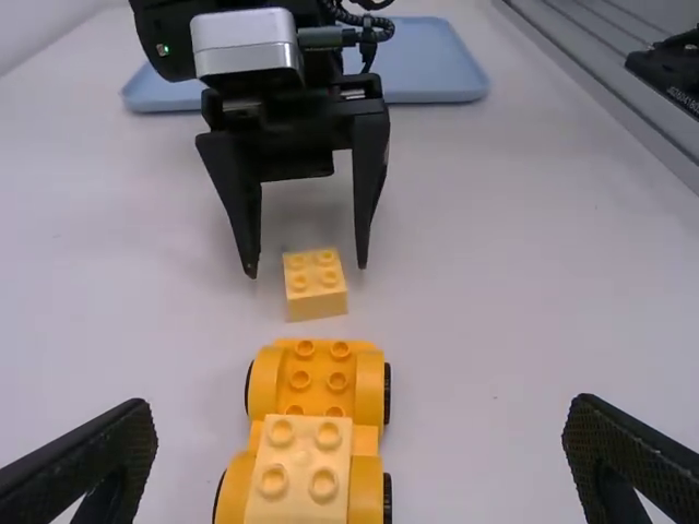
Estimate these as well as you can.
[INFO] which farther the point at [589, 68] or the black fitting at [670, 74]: point at [589, 68]
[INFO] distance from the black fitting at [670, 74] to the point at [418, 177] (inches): 9
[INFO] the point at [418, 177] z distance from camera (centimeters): 34
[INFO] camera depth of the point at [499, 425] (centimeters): 19
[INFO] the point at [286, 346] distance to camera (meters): 0.20
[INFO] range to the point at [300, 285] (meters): 0.23
